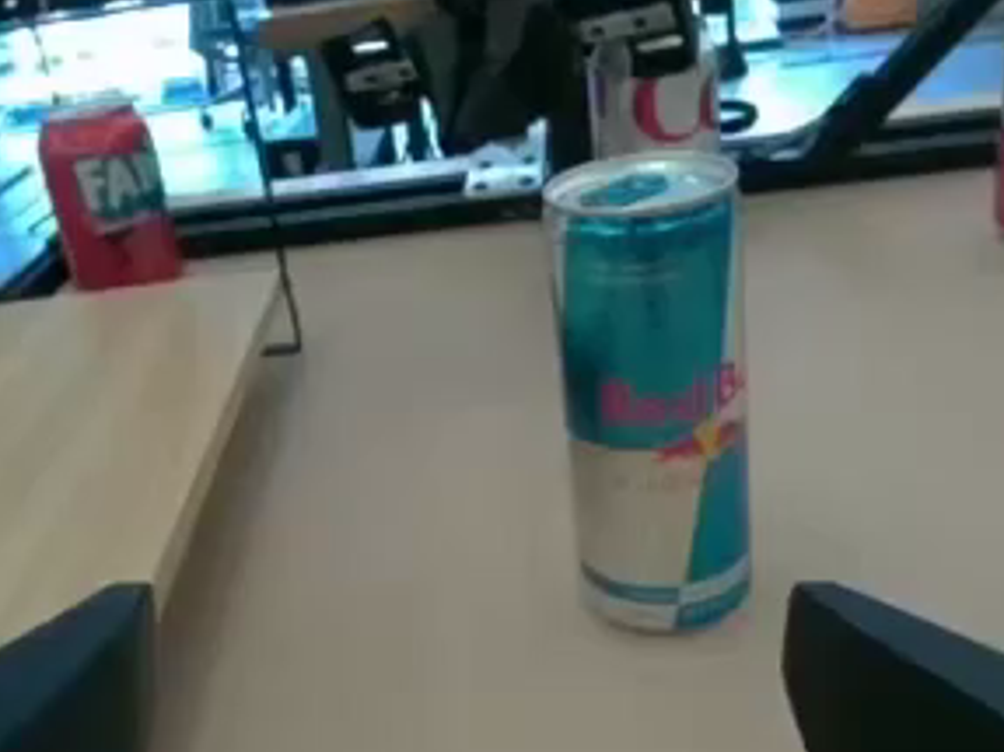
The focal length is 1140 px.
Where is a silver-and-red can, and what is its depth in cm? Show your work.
Pixel: (96, 145)
Endpoints: (55, 207), (161, 181)
Apparent span = sqrt((161 - 55)^2 + (207 - 181)^2) = 109 px
Actual span ≈ 5.8 cm
Distance = focal length * actual span / apparent span = 1140 * 5.8 / 109 = 60.7 cm
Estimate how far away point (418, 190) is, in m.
0.751
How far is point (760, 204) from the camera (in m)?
0.692
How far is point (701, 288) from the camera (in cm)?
30.0
